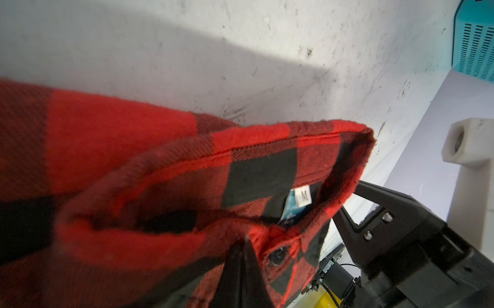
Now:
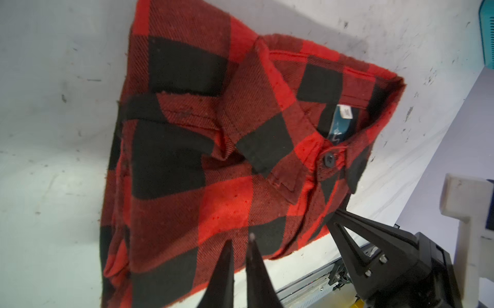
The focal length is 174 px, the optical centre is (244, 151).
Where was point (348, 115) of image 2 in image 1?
[306, 200]
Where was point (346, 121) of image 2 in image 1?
[303, 205]
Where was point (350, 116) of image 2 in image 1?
[308, 200]
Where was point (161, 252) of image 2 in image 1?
out of view
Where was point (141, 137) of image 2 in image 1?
moved
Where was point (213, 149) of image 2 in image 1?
moved
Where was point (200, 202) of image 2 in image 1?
out of view
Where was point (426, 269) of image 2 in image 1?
moved
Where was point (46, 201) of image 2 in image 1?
out of view
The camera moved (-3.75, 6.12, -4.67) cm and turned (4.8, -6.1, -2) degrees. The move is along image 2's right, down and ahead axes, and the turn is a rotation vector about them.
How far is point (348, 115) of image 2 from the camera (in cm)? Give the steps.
Match in image 1: (306, 200)
Lens distortion: small
Without the rotation = (306, 200) rotated by (-4.8, 6.1, 2) degrees = (328, 222)
Parallax in y = 222 - 115 = 107 px
Pixels from centre = 222 - 151 = 71 px
Depth = (focal length · move down - pixels from centre · move ahead) / parallax = (174 · 6.12 - 71 · (-4.67)) / 107 = (1064.88 - (-331.57)) / 107 = 1396.45 / 107 = 13.1 cm
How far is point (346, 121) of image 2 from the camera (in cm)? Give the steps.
Match in image 1: (303, 205)
Lens distortion: small
Without the rotation = (303, 205) rotated by (-4.8, 6.1, 2) degrees = (324, 227)
Parallax in y = 227 - 121 = 106 px
Pixels from centre = 227 - 151 = 76 px
Depth = (focal length · move down - pixels from centre · move ahead) / parallax = (174 · 6.12 - 76 · (-4.67)) / 106 = (1064.88 - (-354.92)) / 106 = 1419.8 / 106 = 13.4 cm
